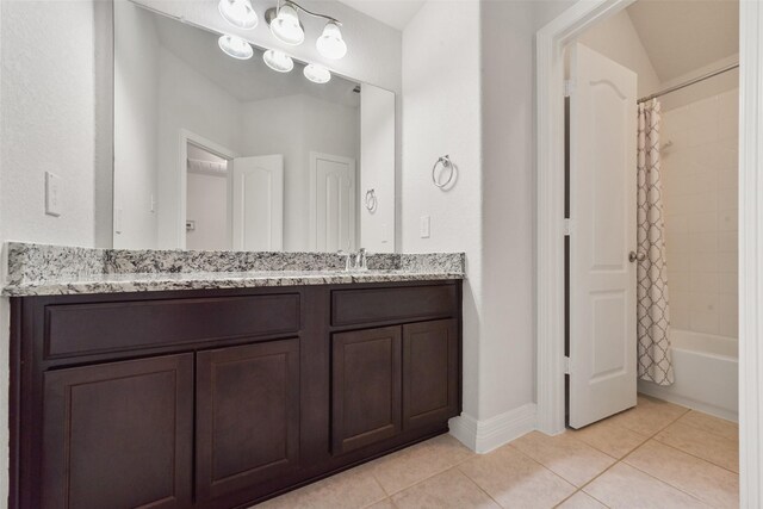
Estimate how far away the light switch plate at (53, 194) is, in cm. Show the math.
Edges: (51, 172), (53, 216)
Actual size ≈ 13.6 cm
Size in pixels = √((53 - 51)² + (216 - 172)²) = 44 px
Focal length ≈ 320 px
Distance from the camera = focal length × actual size / size in pixels = 320 × 13.6 / 44 = 98.9 cm
